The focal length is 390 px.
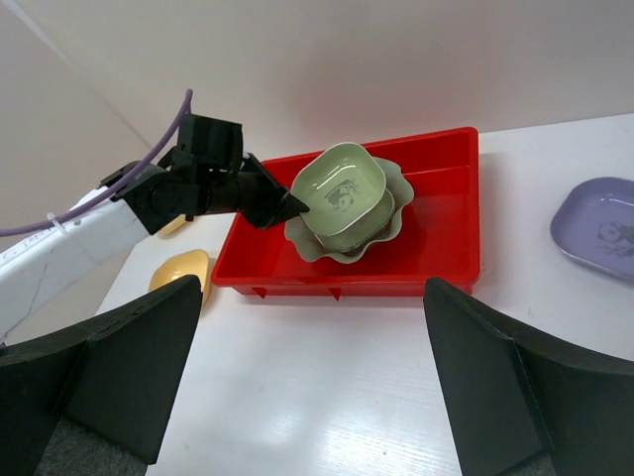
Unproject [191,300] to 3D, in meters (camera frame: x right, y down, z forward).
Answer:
(-0.048, 0.024, 0.139)

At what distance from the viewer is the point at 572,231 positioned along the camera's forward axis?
0.539 metres

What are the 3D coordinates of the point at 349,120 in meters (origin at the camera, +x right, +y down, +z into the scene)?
(0.046, -0.228, 0.772)

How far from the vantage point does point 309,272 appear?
0.685 m

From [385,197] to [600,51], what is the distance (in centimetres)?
37.1

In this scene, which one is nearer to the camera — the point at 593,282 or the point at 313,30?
the point at 593,282

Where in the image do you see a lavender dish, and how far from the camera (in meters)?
[599,223], 0.533 meters

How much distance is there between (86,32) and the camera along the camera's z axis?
0.742m

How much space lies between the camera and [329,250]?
63.7 cm

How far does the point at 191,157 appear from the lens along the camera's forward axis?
16.78 inches

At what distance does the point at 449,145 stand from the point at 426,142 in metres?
0.038

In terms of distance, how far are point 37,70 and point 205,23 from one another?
38.7cm

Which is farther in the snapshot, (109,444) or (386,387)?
(386,387)

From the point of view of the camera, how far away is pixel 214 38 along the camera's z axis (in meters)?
0.687

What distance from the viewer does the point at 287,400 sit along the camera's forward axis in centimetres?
56.6

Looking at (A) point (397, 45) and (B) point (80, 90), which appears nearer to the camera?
(A) point (397, 45)

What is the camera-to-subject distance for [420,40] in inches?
23.78

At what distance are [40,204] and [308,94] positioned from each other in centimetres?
57.8
